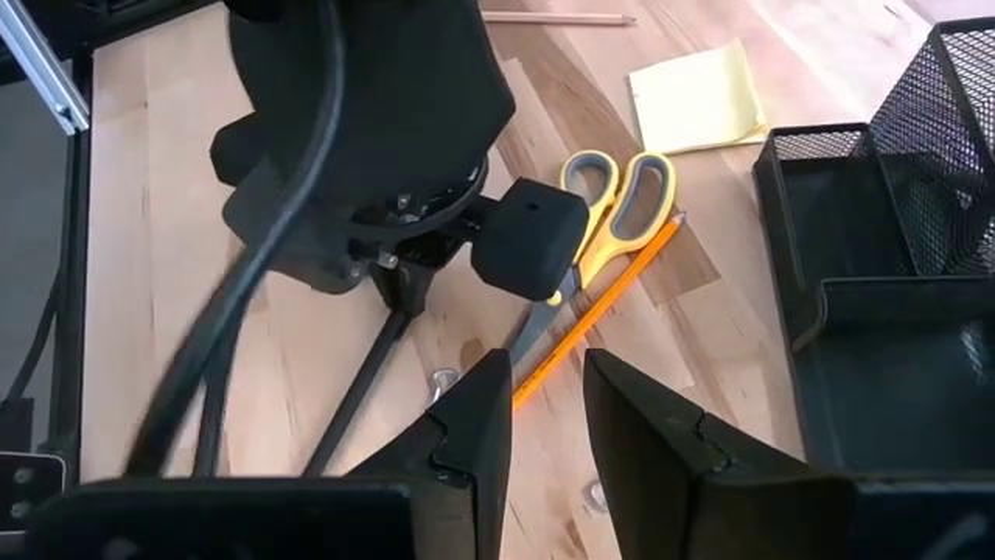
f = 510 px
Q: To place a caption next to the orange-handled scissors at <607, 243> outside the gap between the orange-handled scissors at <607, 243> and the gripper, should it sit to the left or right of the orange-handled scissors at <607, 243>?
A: right
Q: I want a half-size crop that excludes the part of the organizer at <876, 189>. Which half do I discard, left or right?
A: right
